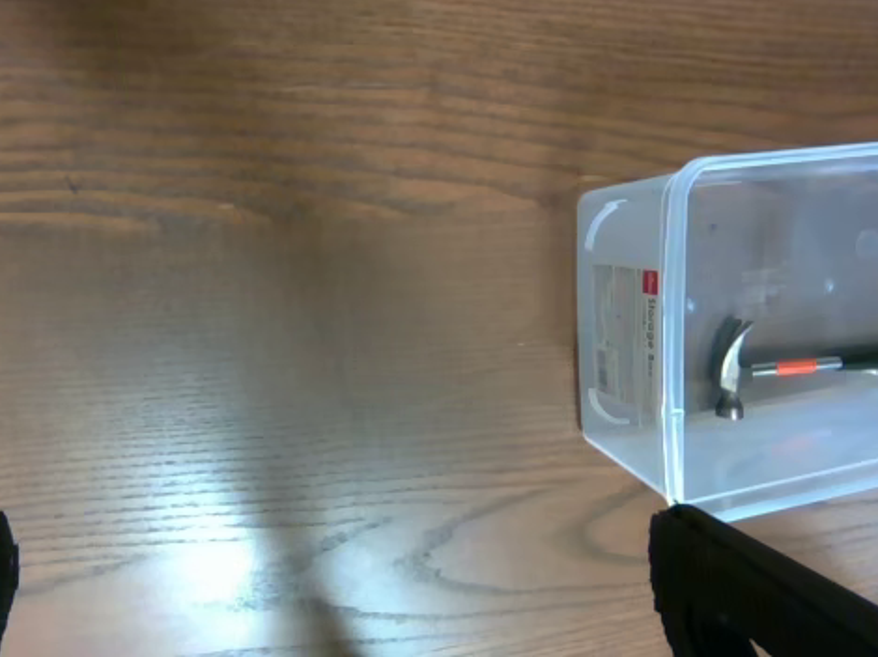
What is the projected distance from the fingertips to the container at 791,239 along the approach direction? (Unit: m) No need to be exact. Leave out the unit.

0.33

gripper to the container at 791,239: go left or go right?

right

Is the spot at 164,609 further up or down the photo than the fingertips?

down

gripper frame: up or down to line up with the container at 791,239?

down

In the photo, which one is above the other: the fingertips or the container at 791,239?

the container at 791,239

